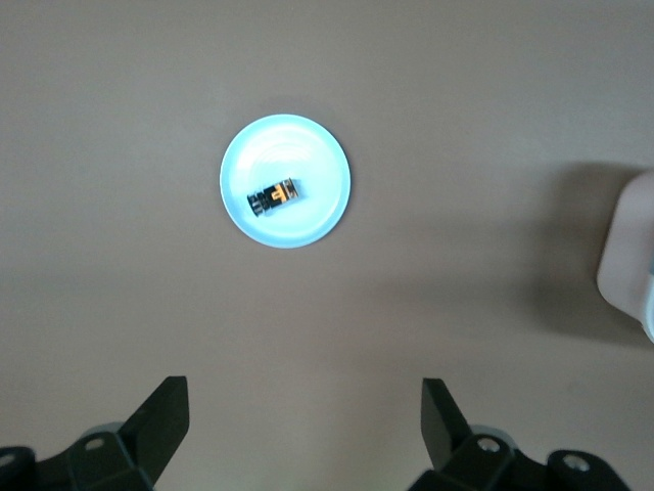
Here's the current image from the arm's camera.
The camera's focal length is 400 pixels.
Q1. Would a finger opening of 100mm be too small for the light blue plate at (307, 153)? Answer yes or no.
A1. Yes

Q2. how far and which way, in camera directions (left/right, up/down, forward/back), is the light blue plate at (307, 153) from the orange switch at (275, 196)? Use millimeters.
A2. 42mm to the right, 63mm up, 17mm forward

